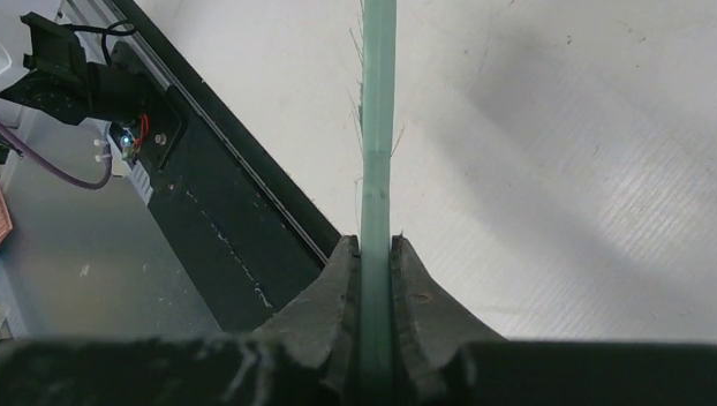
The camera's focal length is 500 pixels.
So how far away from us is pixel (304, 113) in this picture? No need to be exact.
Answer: 441 mm
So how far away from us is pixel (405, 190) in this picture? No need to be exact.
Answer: 375 mm
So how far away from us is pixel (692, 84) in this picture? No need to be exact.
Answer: 266 mm
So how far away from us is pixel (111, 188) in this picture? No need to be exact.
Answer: 636 mm
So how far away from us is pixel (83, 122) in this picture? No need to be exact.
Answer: 695 mm
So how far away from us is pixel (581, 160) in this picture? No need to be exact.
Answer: 300 mm
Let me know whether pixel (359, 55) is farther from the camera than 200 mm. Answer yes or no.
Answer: yes
